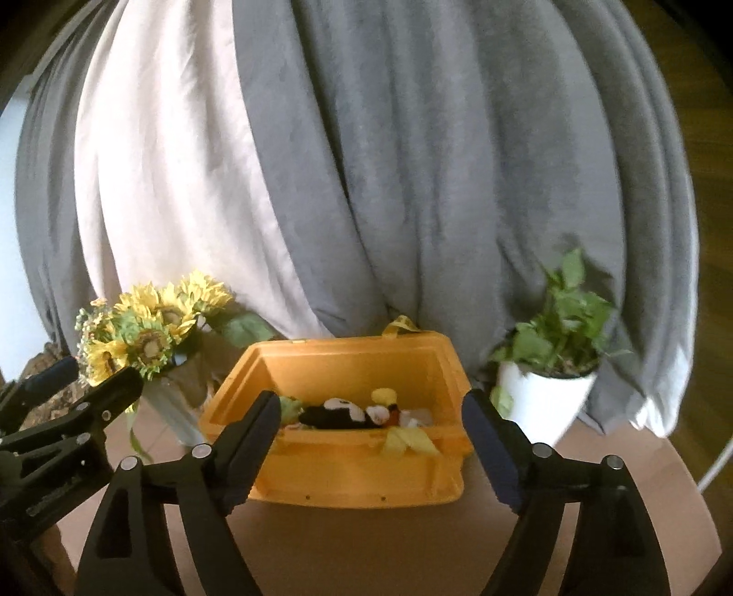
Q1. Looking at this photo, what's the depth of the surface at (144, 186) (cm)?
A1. 33.2

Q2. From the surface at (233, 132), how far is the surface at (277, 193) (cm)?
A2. 14.6

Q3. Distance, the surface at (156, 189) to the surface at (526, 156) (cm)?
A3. 58.5

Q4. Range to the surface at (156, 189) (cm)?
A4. 34.6

